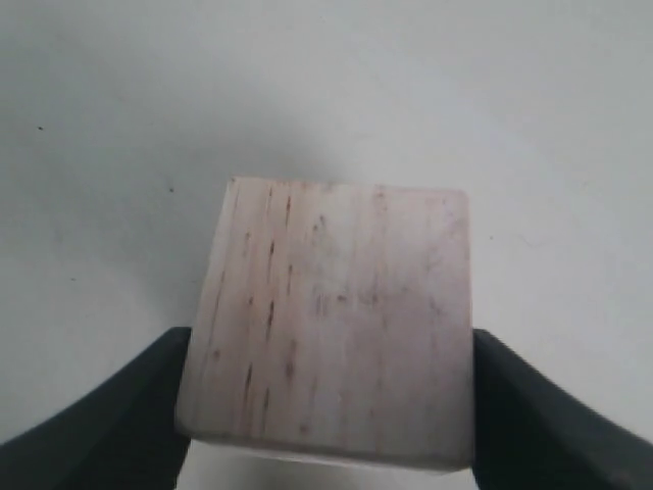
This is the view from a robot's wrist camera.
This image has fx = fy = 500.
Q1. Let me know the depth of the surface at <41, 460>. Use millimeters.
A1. 67mm

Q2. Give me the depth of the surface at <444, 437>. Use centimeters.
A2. 8.8cm

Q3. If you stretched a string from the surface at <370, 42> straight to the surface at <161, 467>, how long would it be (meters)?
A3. 0.190m

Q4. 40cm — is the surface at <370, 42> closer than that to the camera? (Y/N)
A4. Y

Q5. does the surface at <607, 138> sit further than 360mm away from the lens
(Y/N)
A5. N

